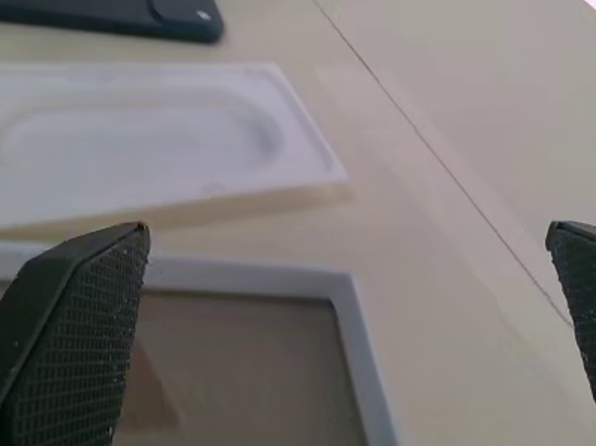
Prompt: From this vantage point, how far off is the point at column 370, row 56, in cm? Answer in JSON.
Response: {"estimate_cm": 40.2}

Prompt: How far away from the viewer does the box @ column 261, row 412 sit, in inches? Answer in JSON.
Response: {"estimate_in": 8.0}

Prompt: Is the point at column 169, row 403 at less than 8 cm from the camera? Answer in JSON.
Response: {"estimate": false}

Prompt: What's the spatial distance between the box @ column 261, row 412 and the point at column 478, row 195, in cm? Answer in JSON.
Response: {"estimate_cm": 19.1}

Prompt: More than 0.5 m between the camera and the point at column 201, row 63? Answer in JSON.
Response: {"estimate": false}

